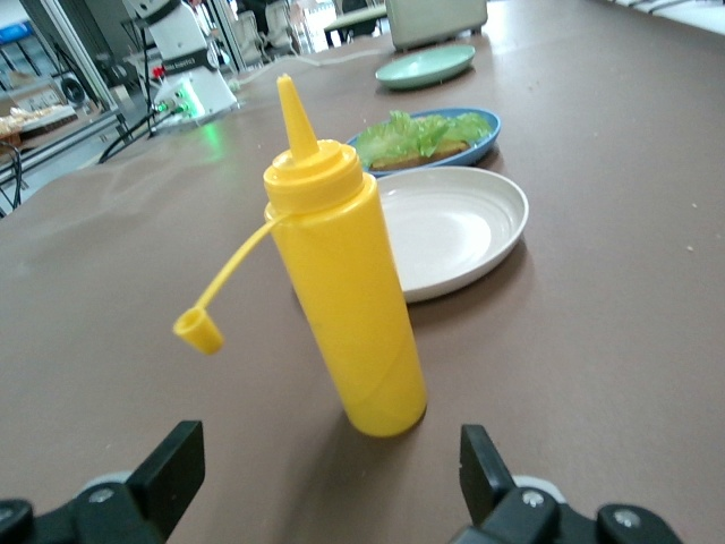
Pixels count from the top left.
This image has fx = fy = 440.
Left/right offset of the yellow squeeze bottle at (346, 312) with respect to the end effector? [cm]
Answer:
Just about 0.3 centimeters right.
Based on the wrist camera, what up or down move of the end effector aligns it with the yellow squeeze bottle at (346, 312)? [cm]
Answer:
4.1 centimeters up relative to the gripper axis.
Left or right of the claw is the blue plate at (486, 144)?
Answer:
Right, judging by the image.
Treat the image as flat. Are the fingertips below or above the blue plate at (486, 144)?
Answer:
The fingertips appear below the blue plate at (486, 144) in the image.
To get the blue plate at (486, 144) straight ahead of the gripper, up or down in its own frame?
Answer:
Shift up.
